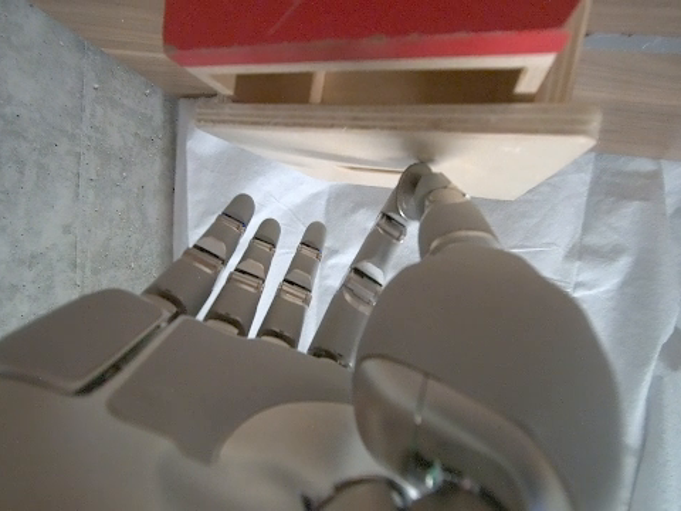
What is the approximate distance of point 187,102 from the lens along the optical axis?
1.572ft

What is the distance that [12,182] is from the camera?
0.915ft

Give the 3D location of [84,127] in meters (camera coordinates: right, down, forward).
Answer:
(-0.299, -0.138, 0.350)

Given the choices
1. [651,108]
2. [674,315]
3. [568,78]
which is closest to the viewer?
[568,78]

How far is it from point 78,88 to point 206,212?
0.633 ft

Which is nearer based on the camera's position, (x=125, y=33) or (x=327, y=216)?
(x=125, y=33)

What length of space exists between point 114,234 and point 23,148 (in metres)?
0.146

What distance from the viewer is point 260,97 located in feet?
0.434

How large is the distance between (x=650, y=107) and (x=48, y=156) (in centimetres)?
60.4

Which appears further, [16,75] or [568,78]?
[16,75]

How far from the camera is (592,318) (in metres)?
0.521

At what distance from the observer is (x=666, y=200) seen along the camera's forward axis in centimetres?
49.2

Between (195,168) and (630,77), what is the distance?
19.21 inches

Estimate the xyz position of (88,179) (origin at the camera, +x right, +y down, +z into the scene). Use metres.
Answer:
(-0.306, -0.085, 0.363)

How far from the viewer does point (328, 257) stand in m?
0.525

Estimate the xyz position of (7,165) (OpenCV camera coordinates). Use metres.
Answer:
(-0.311, -0.078, 0.274)

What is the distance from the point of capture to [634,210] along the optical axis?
49.3 centimetres

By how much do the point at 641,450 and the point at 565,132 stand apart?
25.76 inches

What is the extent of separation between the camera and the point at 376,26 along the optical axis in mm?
81

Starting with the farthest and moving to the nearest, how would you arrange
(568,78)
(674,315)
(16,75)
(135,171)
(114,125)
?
1. (674,315)
2. (135,171)
3. (114,125)
4. (16,75)
5. (568,78)

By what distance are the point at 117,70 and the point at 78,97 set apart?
73 mm

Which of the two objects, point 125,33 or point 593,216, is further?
point 593,216

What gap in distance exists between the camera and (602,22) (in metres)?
0.216
